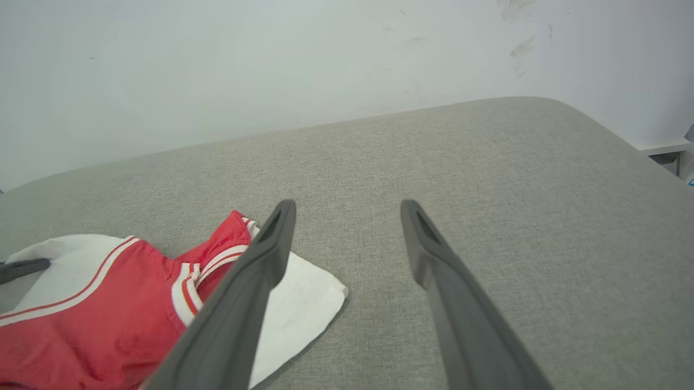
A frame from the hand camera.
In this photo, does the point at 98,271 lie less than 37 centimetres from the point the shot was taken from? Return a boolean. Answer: true
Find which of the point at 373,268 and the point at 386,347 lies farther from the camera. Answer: point at 373,268
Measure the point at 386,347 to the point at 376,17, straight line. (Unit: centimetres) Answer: 51.5
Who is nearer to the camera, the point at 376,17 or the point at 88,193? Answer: point at 88,193
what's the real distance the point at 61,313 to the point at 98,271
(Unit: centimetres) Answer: 4.2
